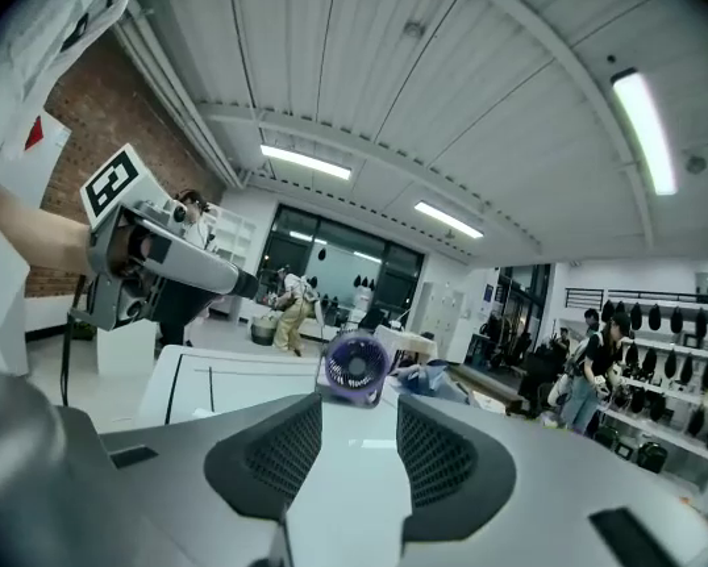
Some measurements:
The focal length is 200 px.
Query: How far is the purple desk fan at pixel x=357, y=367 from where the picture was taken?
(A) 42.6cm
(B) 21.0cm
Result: A
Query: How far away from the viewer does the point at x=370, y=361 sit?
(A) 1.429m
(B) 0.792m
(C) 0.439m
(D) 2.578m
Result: C
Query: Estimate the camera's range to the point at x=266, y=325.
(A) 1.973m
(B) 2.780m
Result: B
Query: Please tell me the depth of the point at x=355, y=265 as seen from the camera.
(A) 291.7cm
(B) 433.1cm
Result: B
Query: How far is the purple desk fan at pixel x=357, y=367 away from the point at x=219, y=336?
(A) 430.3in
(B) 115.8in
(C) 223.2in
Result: B
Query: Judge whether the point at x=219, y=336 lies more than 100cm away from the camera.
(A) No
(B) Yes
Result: B
